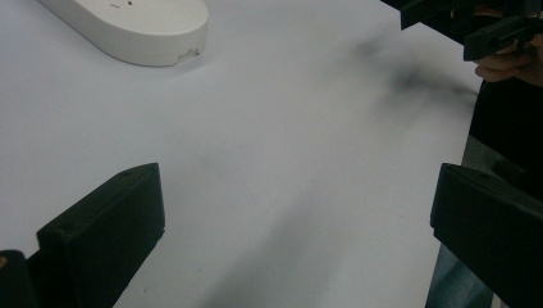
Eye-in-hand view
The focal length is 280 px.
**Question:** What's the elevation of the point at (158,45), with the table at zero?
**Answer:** 2.3 cm

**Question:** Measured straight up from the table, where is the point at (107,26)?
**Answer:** 2.8 cm

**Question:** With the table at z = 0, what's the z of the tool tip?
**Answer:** 7.4 cm

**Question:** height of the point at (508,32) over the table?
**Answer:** 10.5 cm

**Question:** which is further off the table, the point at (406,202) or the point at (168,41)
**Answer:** the point at (168,41)

